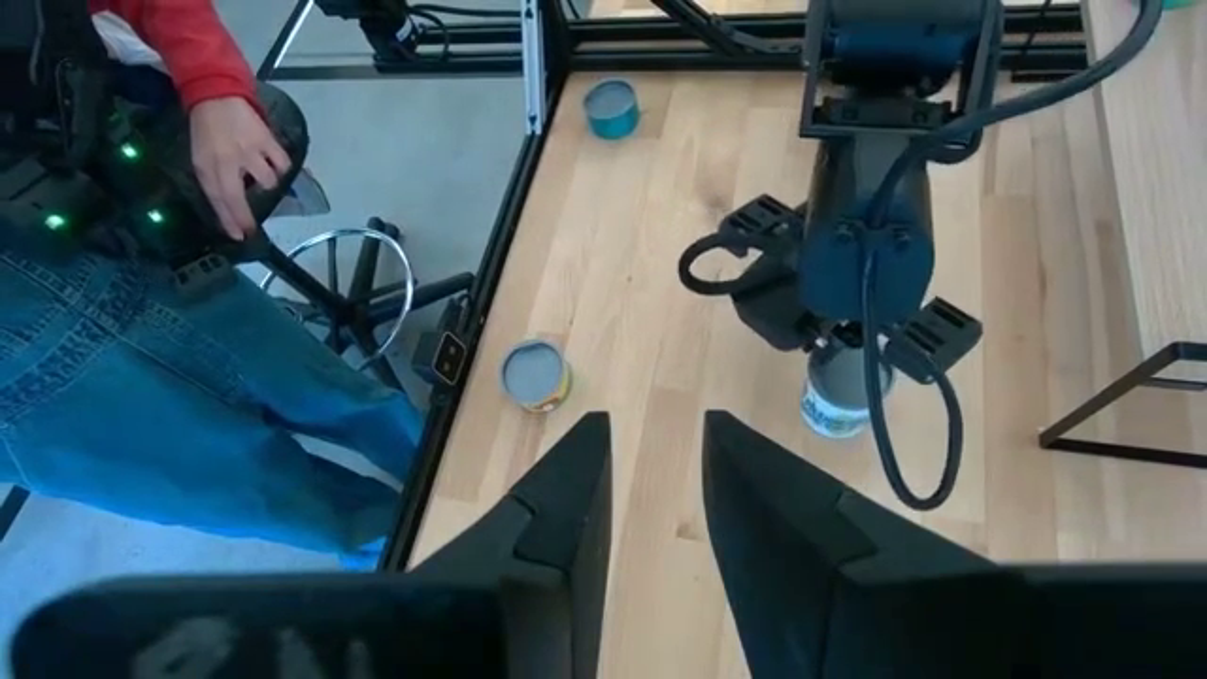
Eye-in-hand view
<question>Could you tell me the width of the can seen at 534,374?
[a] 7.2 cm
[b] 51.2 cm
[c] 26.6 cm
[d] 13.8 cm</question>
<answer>a</answer>
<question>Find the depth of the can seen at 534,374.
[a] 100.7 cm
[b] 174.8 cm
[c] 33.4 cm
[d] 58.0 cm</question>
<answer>d</answer>
